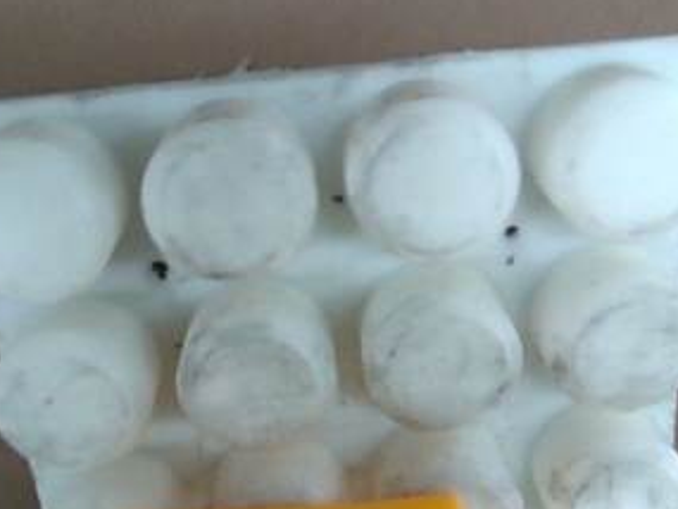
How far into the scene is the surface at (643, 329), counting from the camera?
5.6 inches
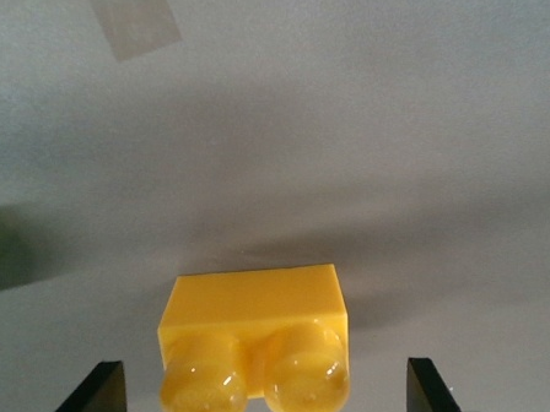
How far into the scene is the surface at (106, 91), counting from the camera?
6.5 inches
